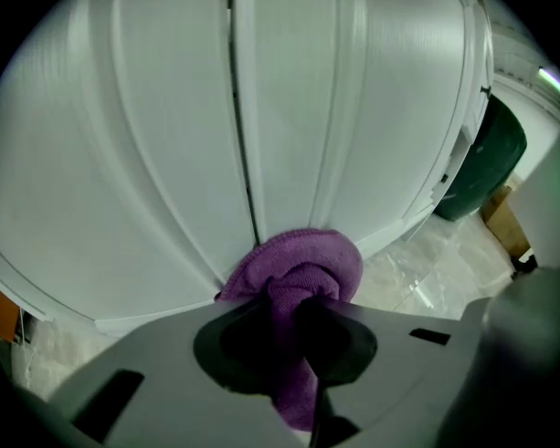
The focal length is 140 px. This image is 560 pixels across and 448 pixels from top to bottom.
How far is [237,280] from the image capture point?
3.59 inches

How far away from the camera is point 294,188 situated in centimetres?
6.6

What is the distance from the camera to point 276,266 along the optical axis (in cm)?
8.9

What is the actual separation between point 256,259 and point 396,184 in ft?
0.495

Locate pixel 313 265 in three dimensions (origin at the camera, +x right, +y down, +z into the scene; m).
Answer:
(0.023, 0.029, 0.092)

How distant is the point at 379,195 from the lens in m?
0.108

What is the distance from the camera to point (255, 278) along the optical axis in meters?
0.089

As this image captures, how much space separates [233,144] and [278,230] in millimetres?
62

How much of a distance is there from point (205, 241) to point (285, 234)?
5.2 centimetres

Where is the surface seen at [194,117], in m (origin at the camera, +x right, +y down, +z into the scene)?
(-0.026, -0.033, 0.032)

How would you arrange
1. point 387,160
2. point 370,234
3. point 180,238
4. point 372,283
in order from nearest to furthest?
1. point 180,238
2. point 387,160
3. point 370,234
4. point 372,283

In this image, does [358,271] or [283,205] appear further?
[358,271]

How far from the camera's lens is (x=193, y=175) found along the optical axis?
44 mm

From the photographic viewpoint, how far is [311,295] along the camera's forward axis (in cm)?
8.6

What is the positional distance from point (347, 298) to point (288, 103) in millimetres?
135

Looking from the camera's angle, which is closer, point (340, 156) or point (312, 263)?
point (340, 156)

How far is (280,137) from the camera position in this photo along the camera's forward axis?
4.7cm

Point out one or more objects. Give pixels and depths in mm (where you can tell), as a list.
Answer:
- white cabinet doors [153,158]
- bunched purple cloth [303,262]: 91 mm
